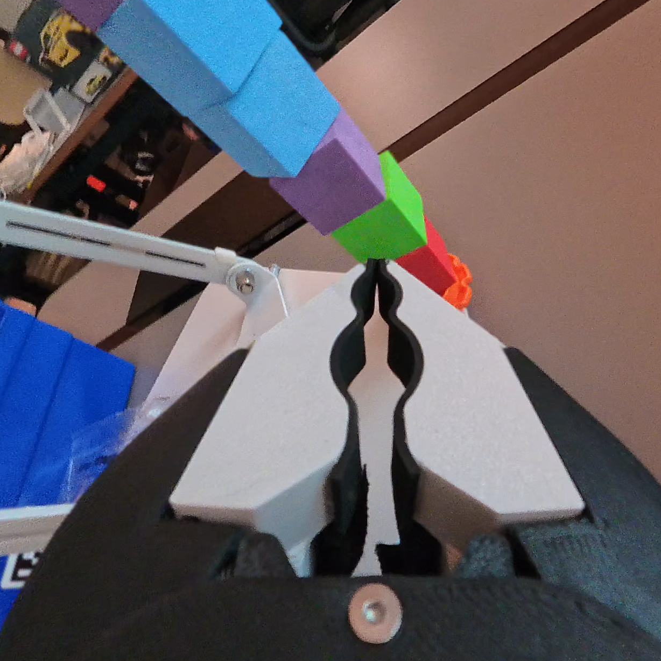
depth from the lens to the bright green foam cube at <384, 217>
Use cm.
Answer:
13.1 cm.
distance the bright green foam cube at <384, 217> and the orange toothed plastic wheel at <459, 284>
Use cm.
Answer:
5.1 cm.
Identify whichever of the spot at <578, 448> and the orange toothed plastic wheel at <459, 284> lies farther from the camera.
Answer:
The orange toothed plastic wheel at <459, 284>.
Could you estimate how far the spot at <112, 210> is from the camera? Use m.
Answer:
2.390 m.
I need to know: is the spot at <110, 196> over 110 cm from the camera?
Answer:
Yes.
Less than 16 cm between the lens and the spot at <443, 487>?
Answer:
Yes.
